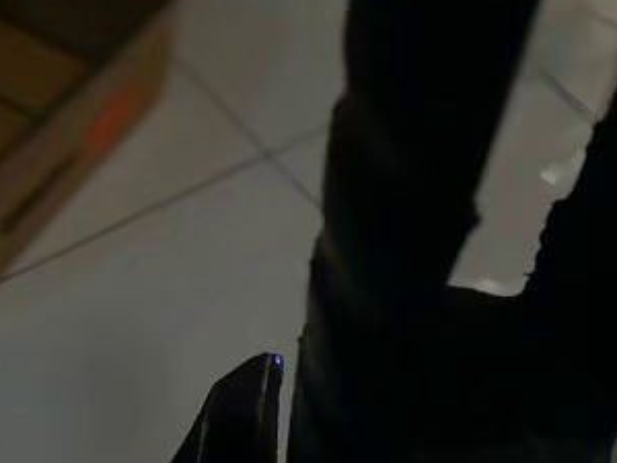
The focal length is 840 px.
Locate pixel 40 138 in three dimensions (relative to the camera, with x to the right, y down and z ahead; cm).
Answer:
(-26.0, -8.9, 79.4)

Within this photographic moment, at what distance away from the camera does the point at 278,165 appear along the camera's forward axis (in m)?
1.088

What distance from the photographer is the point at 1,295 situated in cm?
87.1

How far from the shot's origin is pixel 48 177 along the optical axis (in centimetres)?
86.1

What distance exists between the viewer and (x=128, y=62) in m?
0.904

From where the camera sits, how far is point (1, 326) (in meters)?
0.852

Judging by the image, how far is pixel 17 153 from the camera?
2.527 ft

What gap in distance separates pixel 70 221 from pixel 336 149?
36.50 inches

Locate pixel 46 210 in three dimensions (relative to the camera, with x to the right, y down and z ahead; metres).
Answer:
(-0.288, -0.022, 0.902)

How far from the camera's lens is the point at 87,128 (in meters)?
0.893

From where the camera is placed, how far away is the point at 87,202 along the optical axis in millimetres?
966

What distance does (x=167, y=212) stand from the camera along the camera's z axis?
38.94 inches

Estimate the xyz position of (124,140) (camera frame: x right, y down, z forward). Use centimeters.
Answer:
(-23.1, -11.3, 103.3)
